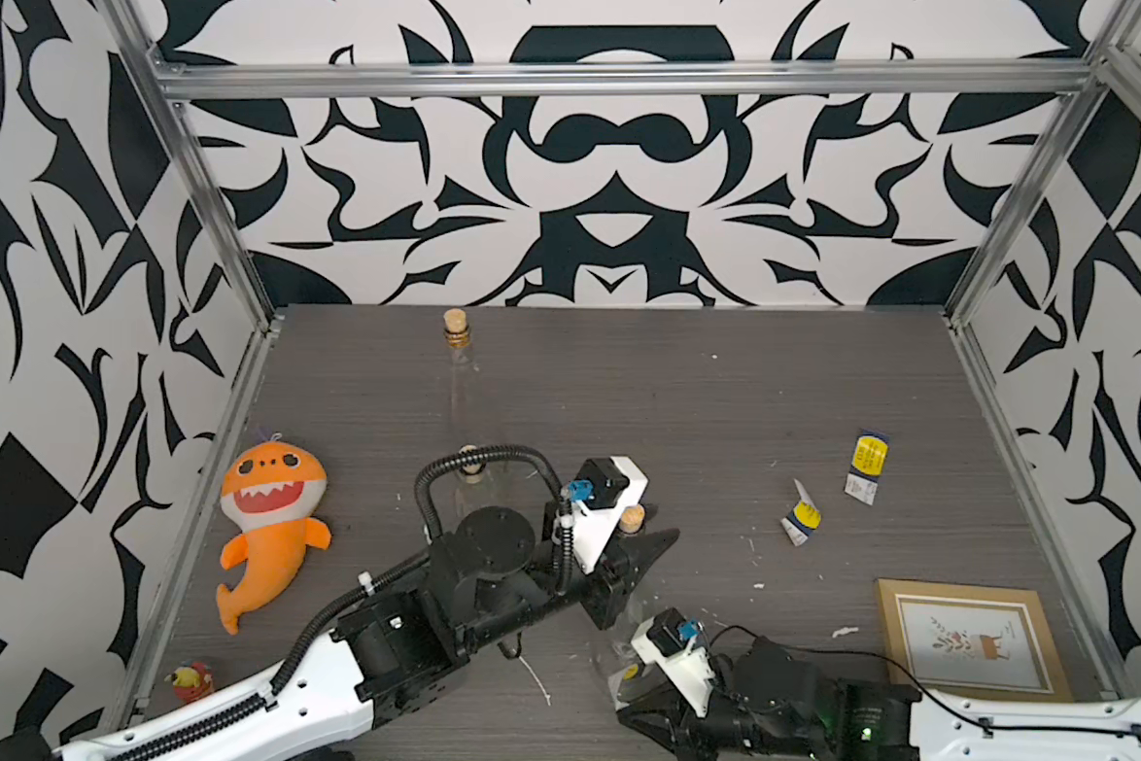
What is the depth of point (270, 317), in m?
1.25
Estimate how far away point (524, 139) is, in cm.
103.1
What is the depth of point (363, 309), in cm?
126.2
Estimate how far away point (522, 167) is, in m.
1.06
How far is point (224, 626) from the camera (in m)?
0.89
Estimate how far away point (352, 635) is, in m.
0.52
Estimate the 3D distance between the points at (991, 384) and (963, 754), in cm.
81.0
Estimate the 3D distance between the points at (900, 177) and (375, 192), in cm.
77.8
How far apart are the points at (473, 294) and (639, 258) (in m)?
0.28
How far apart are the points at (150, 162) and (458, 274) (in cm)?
45.2
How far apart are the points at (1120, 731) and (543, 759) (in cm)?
54.3
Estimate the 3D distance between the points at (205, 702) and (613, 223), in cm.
86.3
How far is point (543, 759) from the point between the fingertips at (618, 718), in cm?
12.6
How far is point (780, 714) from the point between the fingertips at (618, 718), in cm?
20.9
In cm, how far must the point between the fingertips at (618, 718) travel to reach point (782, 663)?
22.0
